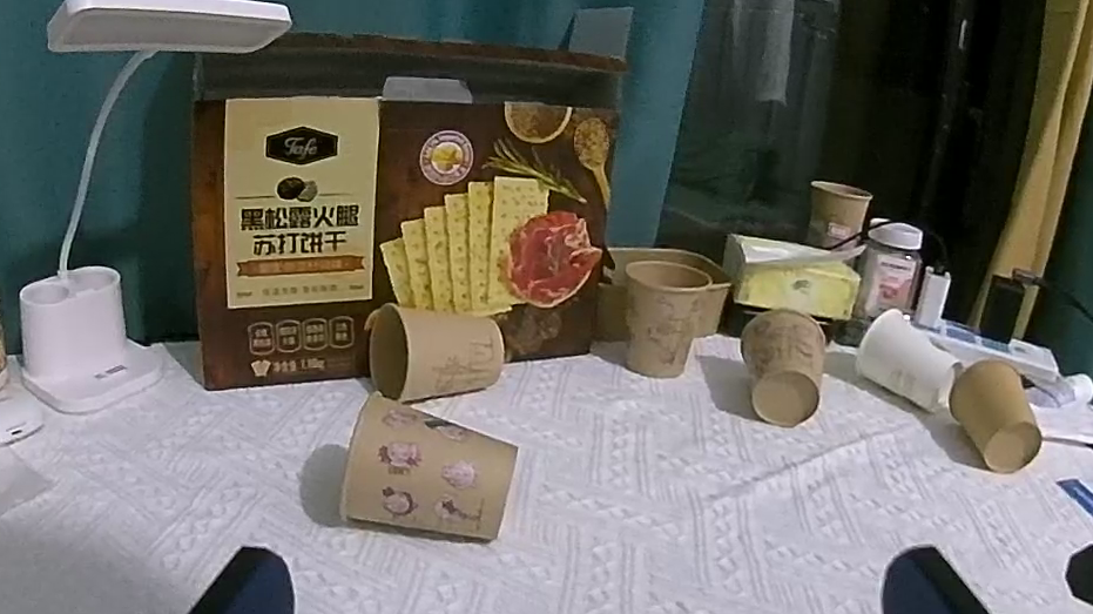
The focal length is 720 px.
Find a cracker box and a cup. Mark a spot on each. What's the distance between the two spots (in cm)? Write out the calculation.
Cracker box: pixel (335, 204), depth: about 48.2 cm
Cup: pixel (419, 470), depth: about 35.3 cm
Difference in the image plane: about 18.7 cm
Depth difference = 48.2 - 35.3 = 12.9 cm
Distance = sqrt(difference in the image plane^2 + depth difference^2) = sqrt(18.7^2 + 12.9^2) = 22.7 cm
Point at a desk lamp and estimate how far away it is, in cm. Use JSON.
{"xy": [80, 358], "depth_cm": 44.1}
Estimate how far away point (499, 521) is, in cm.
36.6
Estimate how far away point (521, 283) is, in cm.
57.9
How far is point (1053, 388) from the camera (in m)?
0.619
